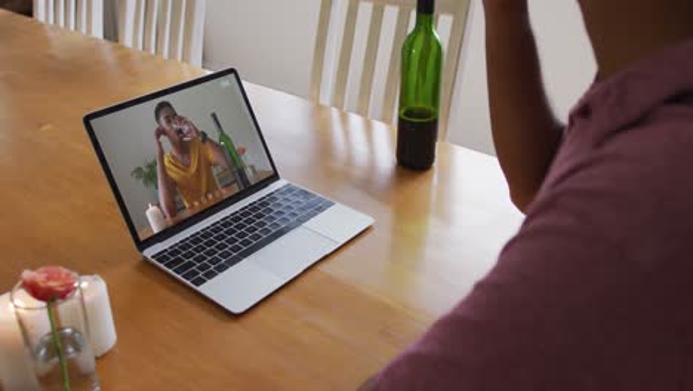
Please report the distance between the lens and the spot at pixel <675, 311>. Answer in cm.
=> About 92cm.
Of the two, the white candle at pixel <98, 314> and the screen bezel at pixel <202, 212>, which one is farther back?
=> The screen bezel.
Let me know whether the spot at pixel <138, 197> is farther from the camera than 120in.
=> No.
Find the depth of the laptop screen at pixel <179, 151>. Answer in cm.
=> About 151cm.
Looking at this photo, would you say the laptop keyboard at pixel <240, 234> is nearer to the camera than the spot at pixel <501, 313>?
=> No.
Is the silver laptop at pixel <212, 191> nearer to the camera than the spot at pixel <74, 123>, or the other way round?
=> The silver laptop at pixel <212, 191>.
